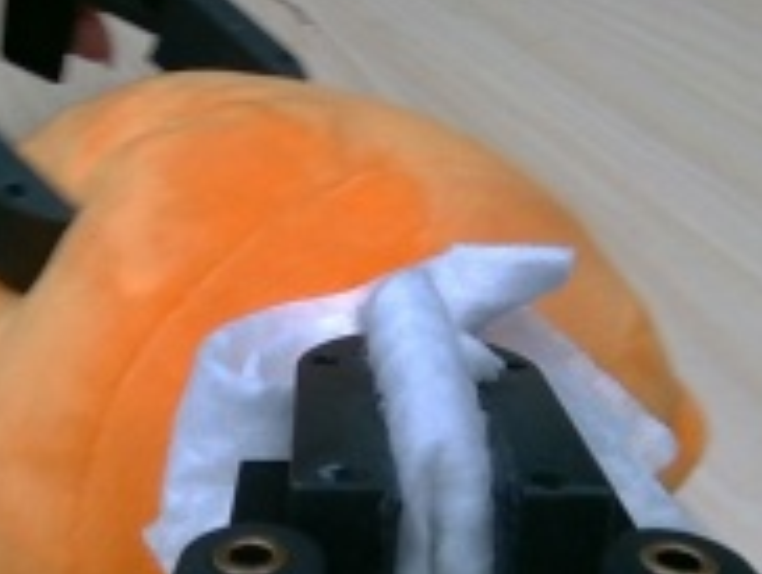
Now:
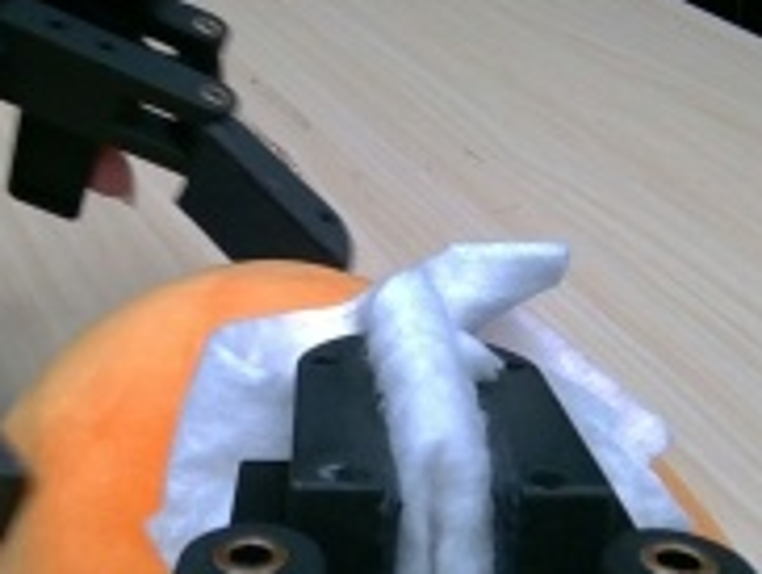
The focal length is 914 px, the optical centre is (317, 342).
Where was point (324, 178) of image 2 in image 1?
[342, 31]
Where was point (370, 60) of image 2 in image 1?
out of view
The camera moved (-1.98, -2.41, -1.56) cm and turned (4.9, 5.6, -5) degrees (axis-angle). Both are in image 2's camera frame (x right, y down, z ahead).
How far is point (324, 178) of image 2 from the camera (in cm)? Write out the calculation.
In image 1: (342, 31)
Lens distortion: small
Corrected for the turn = (342, 31) rotated by (-4.9, -5.6, 5) degrees = (276, 115)
Shift in y = 115 - 178 = -63 px
Pixels from centre = 115 - 342 = -227 px
Depth = (focal length × move down - pixels from centre × move ahead) / shift = (914 × (-2.41) - (-227) × (-1.56)) / (-63) = (-2202.74 - 354.12) / (-63) = -2556.86 / (-63) = 40.6 cm
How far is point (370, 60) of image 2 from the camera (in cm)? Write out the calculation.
In image 1: out of view, so can't triangulate
Depth by eye ≈ 49.2 cm
